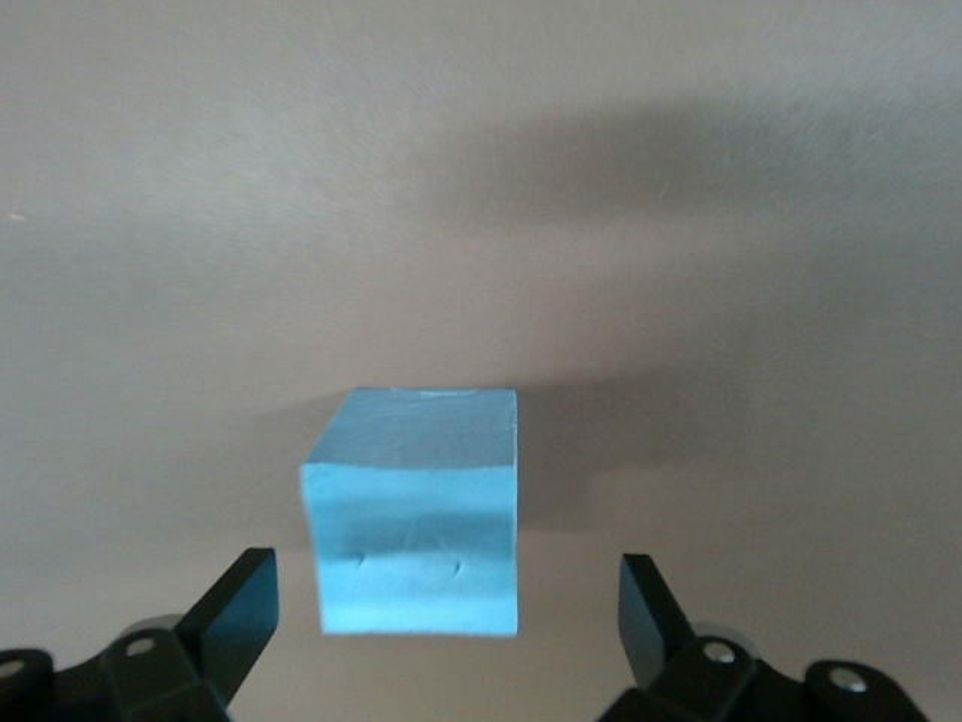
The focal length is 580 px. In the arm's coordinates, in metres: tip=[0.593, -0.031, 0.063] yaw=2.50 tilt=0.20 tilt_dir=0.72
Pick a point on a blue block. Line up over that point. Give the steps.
Blue block: at (414, 504)
Spot straight below the gripper: (449, 586)
Offset right in the picture ≈ -0.009 m
Offset up in the picture ≈ 0.027 m
Picture right, in the arm's axes = (cos(yaw), sin(yaw)) = (cos(2.50), sin(2.50)) = (-0.801, 0.598)
Picture up, in the arm's axes = (-sin(yaw), cos(yaw)) = (-0.598, -0.801)
Move = offset right · picture right + offset up · picture up = -0.009 · (-0.801, 0.598) + 0.027 · (-0.598, -0.801) = (-0.009, -0.027) m
Goal = tip + move = (0.593, -0.031) + (-0.009, -0.027) = (0.584, -0.058) m
Length of the move = √((-0.009)² + (-0.027)²) = 0.028 m
Already lined up (within 0.02 m)? 0.028 ≥ 0.02, so no
